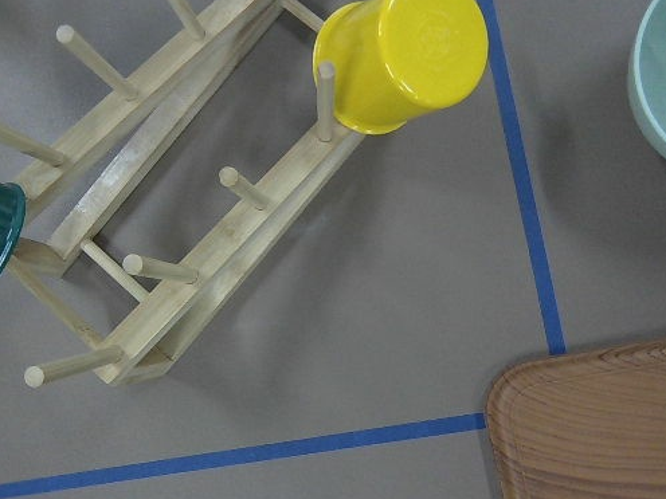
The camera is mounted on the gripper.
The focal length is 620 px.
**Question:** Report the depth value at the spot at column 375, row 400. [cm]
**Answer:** Around 40 cm.

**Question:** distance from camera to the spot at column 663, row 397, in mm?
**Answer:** Approximately 378 mm.

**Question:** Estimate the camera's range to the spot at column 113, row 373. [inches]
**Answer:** The spot at column 113, row 373 sits about 12 in away.

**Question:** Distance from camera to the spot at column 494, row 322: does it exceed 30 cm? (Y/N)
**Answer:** Y

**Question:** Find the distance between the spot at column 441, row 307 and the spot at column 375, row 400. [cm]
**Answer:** Roughly 7 cm.

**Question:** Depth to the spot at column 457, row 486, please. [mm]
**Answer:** 391 mm.

